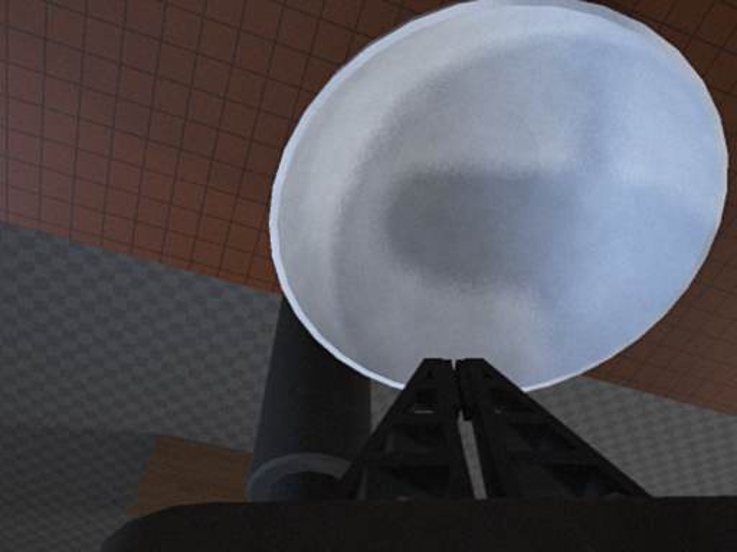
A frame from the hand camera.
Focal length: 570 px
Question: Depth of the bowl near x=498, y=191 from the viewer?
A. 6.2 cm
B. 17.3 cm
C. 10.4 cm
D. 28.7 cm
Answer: D

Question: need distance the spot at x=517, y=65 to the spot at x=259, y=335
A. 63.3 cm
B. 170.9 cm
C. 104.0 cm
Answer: C

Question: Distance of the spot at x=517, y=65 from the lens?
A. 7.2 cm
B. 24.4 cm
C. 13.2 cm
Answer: B

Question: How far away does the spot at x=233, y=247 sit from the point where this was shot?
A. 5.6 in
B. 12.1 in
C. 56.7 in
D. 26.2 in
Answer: B

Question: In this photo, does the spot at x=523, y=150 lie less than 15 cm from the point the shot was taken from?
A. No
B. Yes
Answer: A

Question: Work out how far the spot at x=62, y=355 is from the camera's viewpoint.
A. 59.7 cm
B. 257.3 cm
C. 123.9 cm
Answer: C

